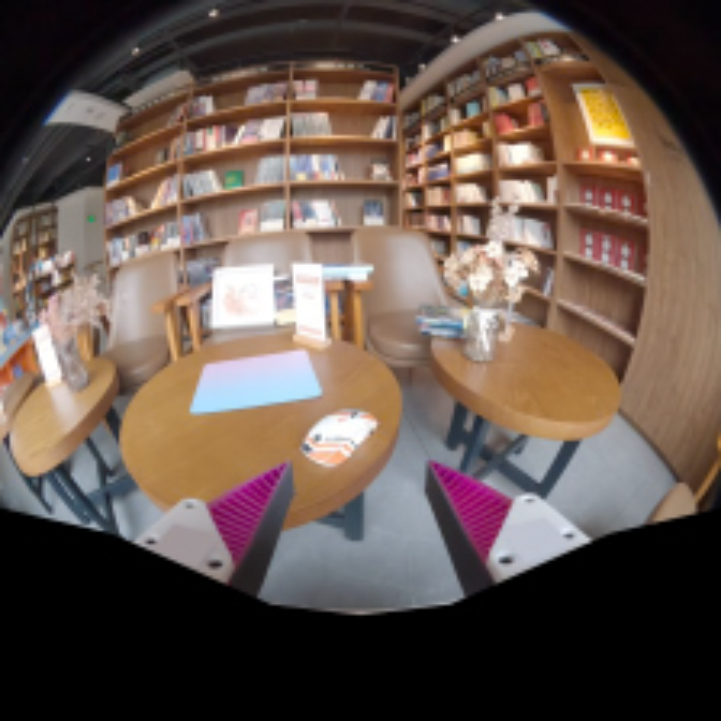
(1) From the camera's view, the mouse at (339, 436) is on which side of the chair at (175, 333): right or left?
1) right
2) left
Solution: 1) right
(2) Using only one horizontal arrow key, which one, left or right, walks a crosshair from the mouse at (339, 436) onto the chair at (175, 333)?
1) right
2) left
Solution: 2) left
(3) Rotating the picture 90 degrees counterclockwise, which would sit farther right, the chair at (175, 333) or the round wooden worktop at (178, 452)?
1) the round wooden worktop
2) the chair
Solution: 1) the round wooden worktop
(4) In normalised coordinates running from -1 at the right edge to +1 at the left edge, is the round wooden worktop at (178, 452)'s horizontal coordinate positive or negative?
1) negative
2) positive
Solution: 2) positive
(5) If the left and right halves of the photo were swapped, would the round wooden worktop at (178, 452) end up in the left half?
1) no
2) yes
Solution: 1) no
